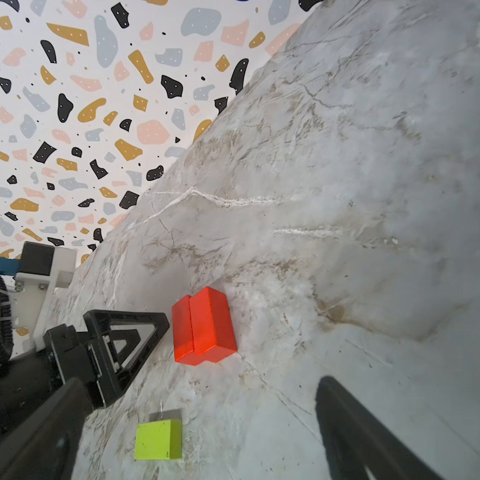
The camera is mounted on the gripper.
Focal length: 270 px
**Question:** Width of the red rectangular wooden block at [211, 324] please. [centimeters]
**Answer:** The real width of the red rectangular wooden block at [211, 324] is roughly 4.0cm.

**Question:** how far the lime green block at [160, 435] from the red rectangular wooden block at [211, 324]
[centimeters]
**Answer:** In the real scene, the lime green block at [160, 435] and the red rectangular wooden block at [211, 324] are separated by 12.1cm, point to point.

